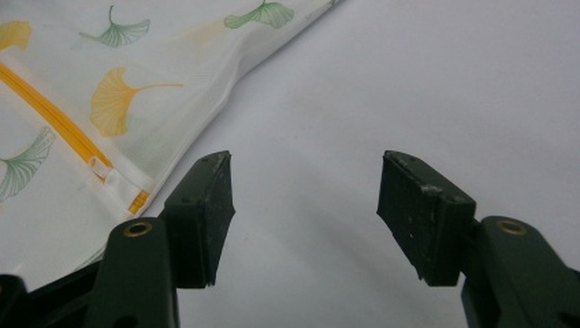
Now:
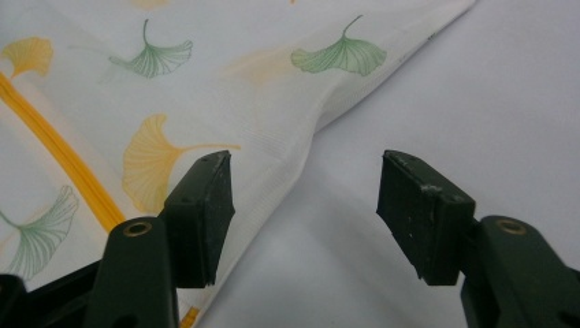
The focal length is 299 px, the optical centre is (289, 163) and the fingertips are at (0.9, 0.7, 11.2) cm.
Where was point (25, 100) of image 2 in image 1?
[7, 68]
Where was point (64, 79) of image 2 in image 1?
[42, 50]
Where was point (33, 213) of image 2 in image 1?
[17, 150]
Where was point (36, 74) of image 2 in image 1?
[17, 48]
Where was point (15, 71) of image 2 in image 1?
[1, 47]
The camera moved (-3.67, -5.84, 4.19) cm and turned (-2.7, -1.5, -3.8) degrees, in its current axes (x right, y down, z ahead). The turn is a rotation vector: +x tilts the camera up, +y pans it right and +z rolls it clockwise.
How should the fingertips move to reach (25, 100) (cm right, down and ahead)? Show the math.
In image 1: (7, 68)
Lens distortion: small
Without the rotation = (7, 68) rotated by (2.7, 1.5, 3.8) degrees = (24, 36)
Disparity in y = 36 - 100 = -64 px
Pixels from centre = 36 - 163 = -127 px
Depth = (focal length · move down - pixels from centre · move ahead) / disparity = (299 · (-5.84) - (-127) · 4.19) / (-64) = (-1746.16 - (-532.13)) / (-64) = -1214.03 / (-64) = 19.0 cm
Right of the camera ≈ -17.0 cm
Down from the camera ≈ -4.1 cm
From the fingertips = (right, down, depth) - fingertips = (-17.0, -4.1, 19.0) - (0.9, 0.7, 11.2) = (-17.9, -4.8, 7.8) cm
Would the fingertips close on that exact spot? no
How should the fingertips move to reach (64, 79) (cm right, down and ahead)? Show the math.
In image 1: (42, 50)
Lens distortion: small
Without the rotation = (42, 50) rotated by (2.7, 1.5, 3.8) degrees = (58, 20)
Disparity in y = 20 - 79 = -59 px
Pixels from centre = 20 - 163 = -143 px
Depth = (focal length · move down - pixels from centre · move ahead) / disparity = (299 · (-5.84) - (-143) · 4.19) / (-59) = (-1746.16 - (-599.17)) / (-59) = -1146.99 / (-59) = 19.4 cm
Right of the camera = (x - centre x) · depth / focal length = (64 - 289) · 19.4 / 299 = -14.6 cm
Down from the camera = (y - centre y) · depth / focal length = (79 - 163) · 19.4 / 299 = -5.5 cm
From the fingertips = (right, down, depth) - fingertips = (-14.6, -5.5, 19.4) - (0.9, 0.7, 11.2) = (-15.5, -6.2, 8.2) cm
Would the fingertips close on that exact spot? no
